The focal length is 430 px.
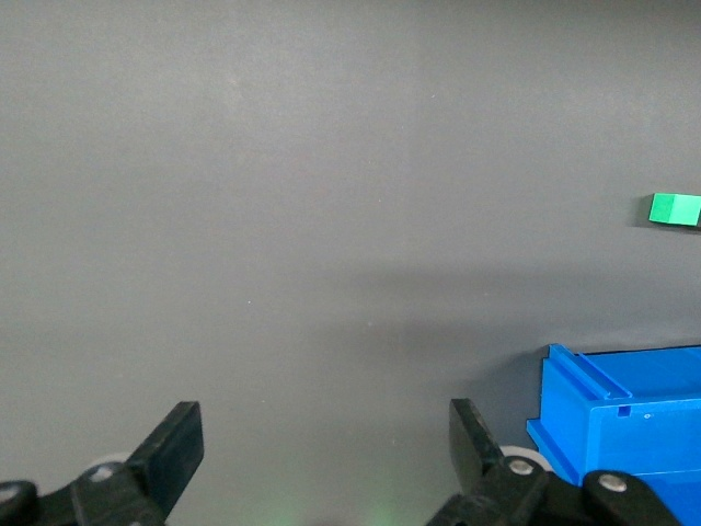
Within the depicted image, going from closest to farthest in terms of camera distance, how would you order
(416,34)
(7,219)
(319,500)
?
(416,34) < (7,219) < (319,500)

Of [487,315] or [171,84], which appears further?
[487,315]

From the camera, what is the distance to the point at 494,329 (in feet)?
1.871

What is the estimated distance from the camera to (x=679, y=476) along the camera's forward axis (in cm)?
62.5

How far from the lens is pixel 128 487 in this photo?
100 millimetres

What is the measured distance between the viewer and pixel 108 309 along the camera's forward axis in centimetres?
54.8

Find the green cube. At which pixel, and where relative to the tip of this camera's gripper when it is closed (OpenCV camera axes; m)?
(675, 209), offset (0.396, -0.132, 0.341)

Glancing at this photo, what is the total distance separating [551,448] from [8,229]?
2.415ft

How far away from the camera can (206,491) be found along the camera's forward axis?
621 millimetres

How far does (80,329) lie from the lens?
0.554 meters

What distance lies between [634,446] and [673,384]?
194 millimetres

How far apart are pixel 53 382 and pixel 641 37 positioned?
2.808ft

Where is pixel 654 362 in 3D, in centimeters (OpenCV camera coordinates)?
(38.8, 12.2, 54.2)

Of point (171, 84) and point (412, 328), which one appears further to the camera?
point (412, 328)

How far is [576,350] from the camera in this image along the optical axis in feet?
1.909

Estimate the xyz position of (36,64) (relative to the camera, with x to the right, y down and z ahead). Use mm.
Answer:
(-357, -229, 474)

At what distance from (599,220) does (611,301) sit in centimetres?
11.4

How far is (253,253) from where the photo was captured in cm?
53.5
